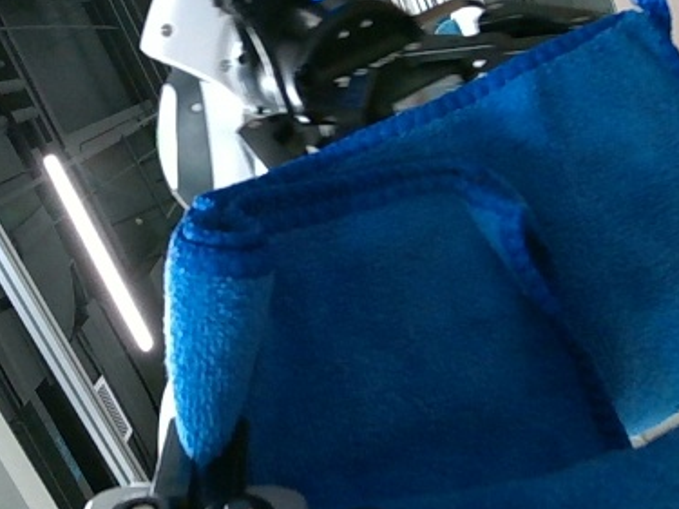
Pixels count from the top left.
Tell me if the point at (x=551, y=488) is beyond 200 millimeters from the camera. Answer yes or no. No.
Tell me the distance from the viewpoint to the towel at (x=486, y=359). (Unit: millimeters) 166 millimeters.
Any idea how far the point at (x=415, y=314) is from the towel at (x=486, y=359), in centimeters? 1.9 centimeters.
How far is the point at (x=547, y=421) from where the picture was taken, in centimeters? 16.7 centimeters.
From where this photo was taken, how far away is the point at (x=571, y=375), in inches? 6.7 inches.
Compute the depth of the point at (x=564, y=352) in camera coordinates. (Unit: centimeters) 17.1 centimeters.
